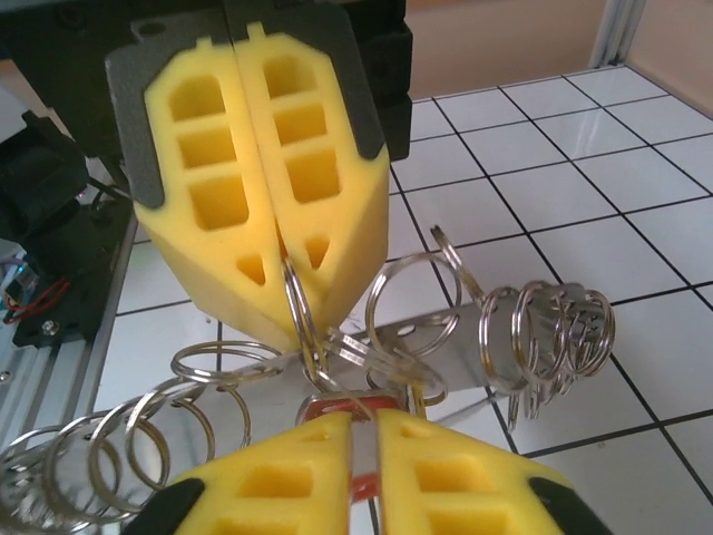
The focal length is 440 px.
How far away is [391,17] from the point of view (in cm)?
12.9

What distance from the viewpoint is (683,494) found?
265mm

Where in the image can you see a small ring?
(299,318)

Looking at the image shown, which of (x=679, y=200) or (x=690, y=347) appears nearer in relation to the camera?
(x=690, y=347)

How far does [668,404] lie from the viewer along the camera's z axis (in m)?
0.304

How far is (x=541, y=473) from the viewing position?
0.210 ft

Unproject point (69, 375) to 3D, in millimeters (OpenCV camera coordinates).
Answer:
(-240, 86, 365)

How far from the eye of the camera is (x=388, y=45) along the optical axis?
5.06 inches

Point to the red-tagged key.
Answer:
(334,408)

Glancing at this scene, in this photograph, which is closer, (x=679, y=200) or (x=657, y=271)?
(x=657, y=271)

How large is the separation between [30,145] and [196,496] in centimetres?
39.4

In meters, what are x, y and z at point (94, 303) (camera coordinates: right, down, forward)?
(-0.242, 0.029, 0.403)

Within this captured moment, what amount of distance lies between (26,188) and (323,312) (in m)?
0.375

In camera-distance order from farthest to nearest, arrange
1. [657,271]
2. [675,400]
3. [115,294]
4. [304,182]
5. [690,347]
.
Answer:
[115,294] > [657,271] > [690,347] > [675,400] > [304,182]

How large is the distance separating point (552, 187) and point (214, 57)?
456mm

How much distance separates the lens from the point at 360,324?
37.2cm

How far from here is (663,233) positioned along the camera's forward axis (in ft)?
1.360

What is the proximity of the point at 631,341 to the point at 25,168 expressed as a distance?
19.44 inches

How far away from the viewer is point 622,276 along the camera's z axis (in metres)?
0.384
